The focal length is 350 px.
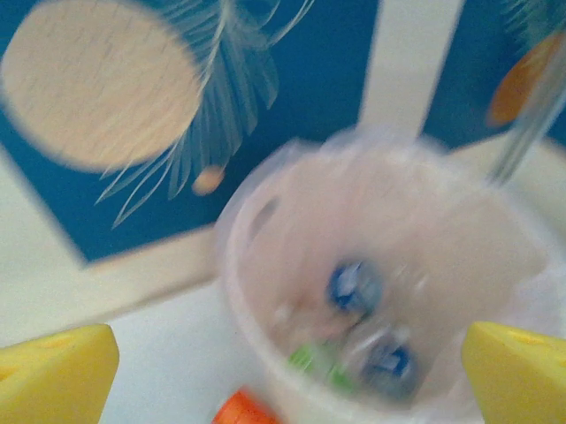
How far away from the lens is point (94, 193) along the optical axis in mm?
400

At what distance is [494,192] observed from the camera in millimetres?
321

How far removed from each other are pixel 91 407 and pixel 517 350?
0.099 meters

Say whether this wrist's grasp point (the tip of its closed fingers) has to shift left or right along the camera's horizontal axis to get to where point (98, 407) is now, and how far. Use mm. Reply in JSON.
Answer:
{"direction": "left", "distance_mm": 48}

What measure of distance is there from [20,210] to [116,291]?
0.199 meters

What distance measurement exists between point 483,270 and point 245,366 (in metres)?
0.342

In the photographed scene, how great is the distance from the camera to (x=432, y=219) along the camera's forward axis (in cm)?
38.1

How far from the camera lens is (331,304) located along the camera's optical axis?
0.489 m

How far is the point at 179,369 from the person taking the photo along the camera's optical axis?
19.61 inches

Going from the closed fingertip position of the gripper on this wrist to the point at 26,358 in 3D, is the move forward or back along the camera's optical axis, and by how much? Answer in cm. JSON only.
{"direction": "back", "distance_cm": 2.2}

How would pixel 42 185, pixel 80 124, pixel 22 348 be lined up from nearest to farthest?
1. pixel 22 348
2. pixel 80 124
3. pixel 42 185

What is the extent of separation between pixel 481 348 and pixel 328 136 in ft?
1.410

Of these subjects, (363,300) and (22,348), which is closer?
(22,348)

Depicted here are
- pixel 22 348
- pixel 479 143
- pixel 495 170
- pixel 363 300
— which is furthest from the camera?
pixel 495 170

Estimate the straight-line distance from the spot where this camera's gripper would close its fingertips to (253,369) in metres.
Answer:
0.450

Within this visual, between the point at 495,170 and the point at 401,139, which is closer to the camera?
the point at 401,139

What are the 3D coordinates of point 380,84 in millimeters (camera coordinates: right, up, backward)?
(130, 171, -465)

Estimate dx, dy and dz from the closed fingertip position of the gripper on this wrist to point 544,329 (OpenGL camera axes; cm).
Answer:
(17.8, -4.7, -14.4)

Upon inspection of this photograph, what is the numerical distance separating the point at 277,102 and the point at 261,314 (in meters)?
0.249

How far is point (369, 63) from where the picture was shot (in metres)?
0.434

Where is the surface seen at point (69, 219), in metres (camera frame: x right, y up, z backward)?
(-0.255, -0.010, -0.410)

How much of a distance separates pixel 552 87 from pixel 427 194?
1.473 ft

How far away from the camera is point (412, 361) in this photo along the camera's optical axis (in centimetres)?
45.7

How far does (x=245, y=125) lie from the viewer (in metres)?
0.424

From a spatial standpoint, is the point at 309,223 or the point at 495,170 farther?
the point at 495,170

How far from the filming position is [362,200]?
0.407 m

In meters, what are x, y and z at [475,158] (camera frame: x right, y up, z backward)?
(0.387, 0.107, -0.697)
